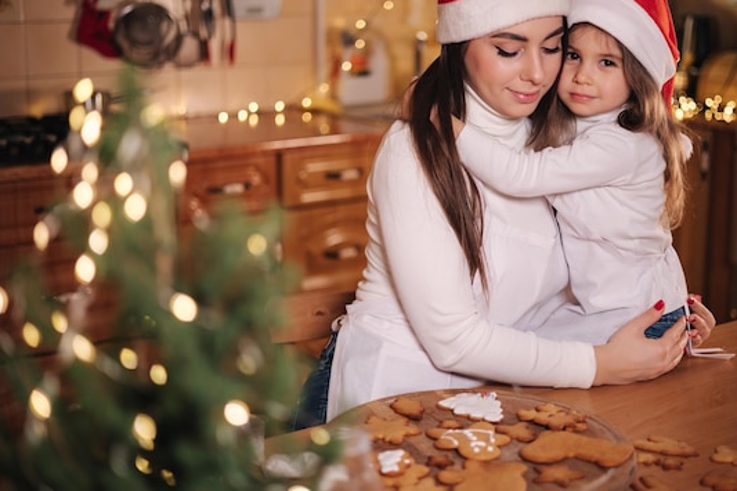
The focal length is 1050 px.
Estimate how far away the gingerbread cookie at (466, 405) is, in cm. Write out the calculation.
Endpoints: (438, 404), (501, 404)
Actual size ≈ 8.1 cm
Apparent size = 501 − 438 = 63 px
Depth = focal length × actual size / apparent size = 1050 × 8.1 / 63 = 135.0 cm
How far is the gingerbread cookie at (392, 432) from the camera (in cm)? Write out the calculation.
Endpoints: (364, 427), (420, 432)
Actual size ≈ 6.7 cm
Apparent size = √((420 − 364)² + (432 − 427)²) = 56 px
Depth = focal length × actual size / apparent size = 1050 × 6.7 / 56 = 125.6 cm
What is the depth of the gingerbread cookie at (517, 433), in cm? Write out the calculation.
Endpoints: (495, 430), (534, 430)
Actual size ≈ 4.8 cm
Apparent size = 534 − 495 = 39 px
Depth = focal length × actual size / apparent size = 1050 × 4.8 / 39 = 129.2 cm
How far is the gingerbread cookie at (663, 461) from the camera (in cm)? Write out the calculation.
Endpoints: (636, 457), (683, 465)
Actual size ≈ 5.7 cm
Apparent size = √((683 − 636)² + (465 − 457)²) = 48 px
Depth = focal length × actual size / apparent size = 1050 × 5.7 / 48 = 124.7 cm
